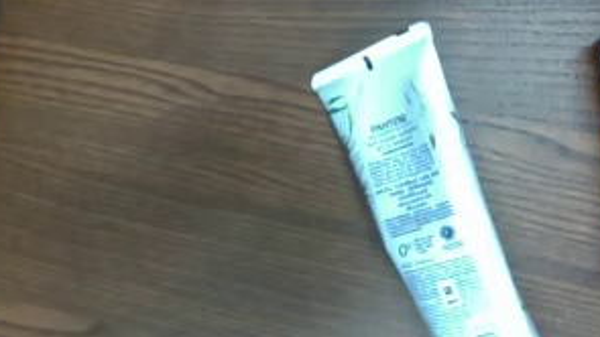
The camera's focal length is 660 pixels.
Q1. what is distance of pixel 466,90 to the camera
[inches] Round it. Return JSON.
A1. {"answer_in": 15}

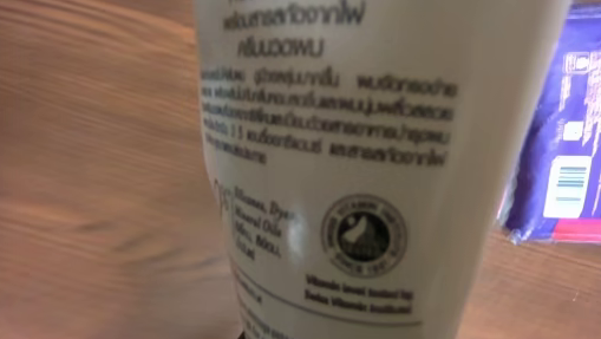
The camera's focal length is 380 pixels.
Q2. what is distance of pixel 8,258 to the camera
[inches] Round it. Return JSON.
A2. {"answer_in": 13}

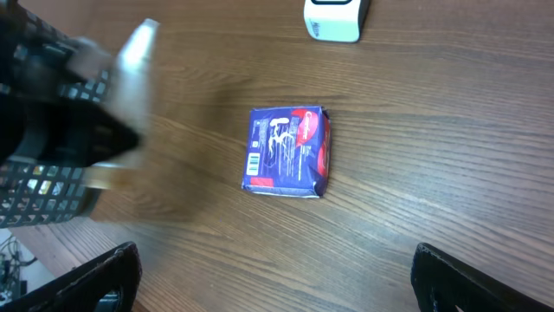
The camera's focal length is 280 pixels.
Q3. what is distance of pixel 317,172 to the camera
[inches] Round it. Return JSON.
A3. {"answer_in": 15}

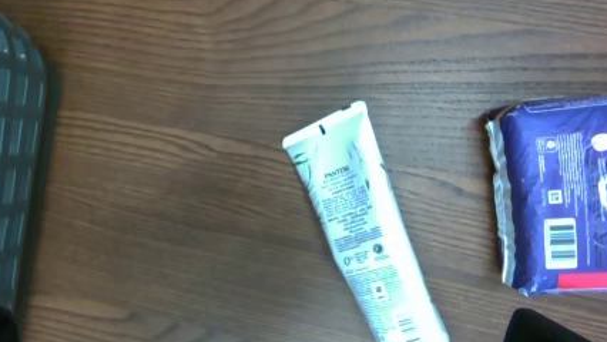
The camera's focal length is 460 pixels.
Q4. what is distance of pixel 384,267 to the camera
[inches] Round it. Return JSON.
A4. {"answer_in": 13}

